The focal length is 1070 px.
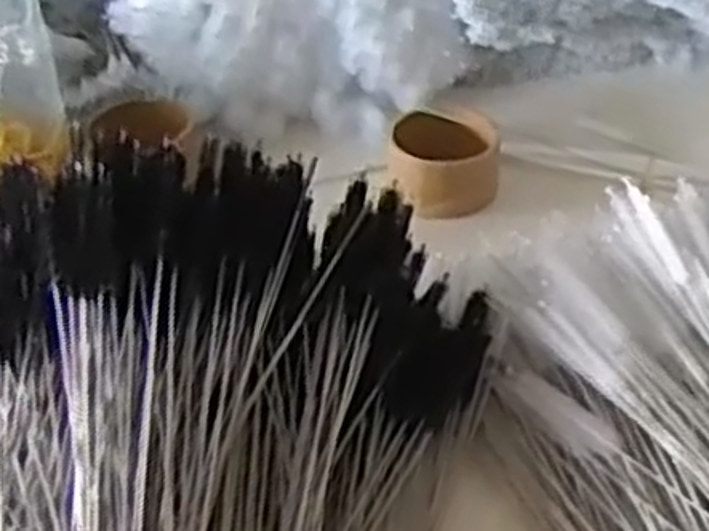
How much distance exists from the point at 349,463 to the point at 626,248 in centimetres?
21.3

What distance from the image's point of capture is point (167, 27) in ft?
2.653

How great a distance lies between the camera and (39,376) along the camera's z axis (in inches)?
20.85

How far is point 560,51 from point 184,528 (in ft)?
1.817

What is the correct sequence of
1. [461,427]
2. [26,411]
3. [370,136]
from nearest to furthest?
[26,411], [461,427], [370,136]

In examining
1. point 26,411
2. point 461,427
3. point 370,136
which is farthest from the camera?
point 370,136

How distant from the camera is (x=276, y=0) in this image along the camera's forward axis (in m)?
0.813

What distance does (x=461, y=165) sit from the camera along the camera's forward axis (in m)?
0.771

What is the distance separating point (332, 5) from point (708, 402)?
429 mm

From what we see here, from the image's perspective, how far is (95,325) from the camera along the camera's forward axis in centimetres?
53.5

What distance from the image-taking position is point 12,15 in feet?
2.398

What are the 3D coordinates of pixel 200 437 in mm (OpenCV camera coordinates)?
(-74, 84, 517)

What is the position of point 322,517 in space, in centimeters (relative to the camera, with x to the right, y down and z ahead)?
(-1.5, 12.2, 51.0)

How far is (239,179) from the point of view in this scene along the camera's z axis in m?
0.598

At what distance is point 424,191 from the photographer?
767 mm

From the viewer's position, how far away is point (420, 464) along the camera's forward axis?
561 millimetres

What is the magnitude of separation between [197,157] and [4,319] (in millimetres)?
136

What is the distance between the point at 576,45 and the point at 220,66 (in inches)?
11.36

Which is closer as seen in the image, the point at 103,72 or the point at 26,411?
the point at 26,411

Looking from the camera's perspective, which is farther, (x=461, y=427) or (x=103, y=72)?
(x=103, y=72)

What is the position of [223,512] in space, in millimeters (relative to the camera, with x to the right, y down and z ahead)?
(-62, 117, 497)

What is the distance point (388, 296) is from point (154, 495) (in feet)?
0.571
